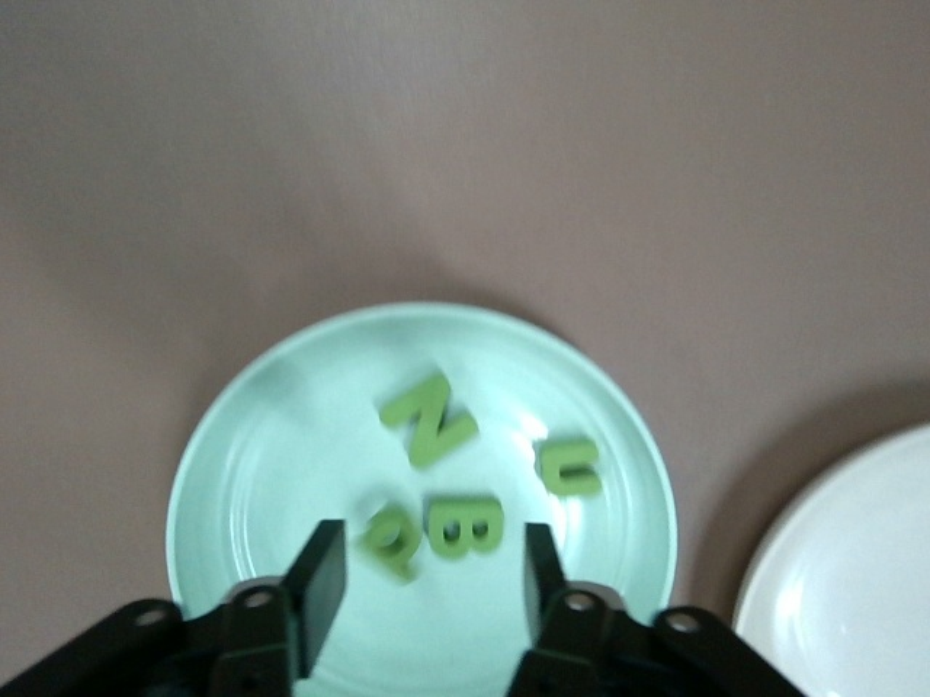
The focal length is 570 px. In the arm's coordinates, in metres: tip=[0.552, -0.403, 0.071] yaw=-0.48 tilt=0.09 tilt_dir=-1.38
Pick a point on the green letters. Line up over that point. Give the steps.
Green letters: at (438, 421)
Going straight down, the gripper lands at: (434, 480)
Offset right in the picture: about 0.002 m
Offset up in the picture: about 0.026 m
Picture right, in the arm's axes = (cos(yaw), sin(yaw)) = (cos(-0.48), sin(-0.48)) = (0.887, -0.462)
Picture up, in the arm's axes = (-sin(yaw), cos(yaw)) = (0.462, 0.887)
Move = offset right * picture right + offset up * picture up = 0.002 * (0.887, -0.462) + 0.026 * (0.462, 0.887) = (0.014, 0.022) m
Target = tip + move = (0.552, -0.403) + (0.014, 0.022) = (0.566, -0.381) m
Distance to move = sqrt(0.014^2 + 0.022^2) = 0.026 m
Lined up to begin with (within 0.02 m)? 0.026 >= 0.02, so no
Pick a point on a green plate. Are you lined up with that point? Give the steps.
Green plate: at (263, 437)
Going straight down, the gripper lands at: (434, 480)
Offset right in the picture: about -0.065 m
Offset up in the picture: about 0.023 m
Picture right, in the arm's axes = (cos(yaw), sin(yaw)) = (cos(-0.48), sin(-0.48)) = (0.887, -0.462)
Picture up, in the arm's axes = (-sin(yaw), cos(yaw)) = (0.462, 0.887)
Move = offset right * picture right + offset up * picture up = -0.065 * (0.887, -0.462) + 0.023 * (0.462, 0.887) = (-0.047, 0.050) m
Target = tip + move = (0.552, -0.403) + (-0.047, 0.050) = (0.505, -0.353) m
Distance to move = sqrt((-0.047)^2 + 0.050^2) = 0.069 m
Lined up (within 0.02 m)? 0.069 >= 0.02, so no
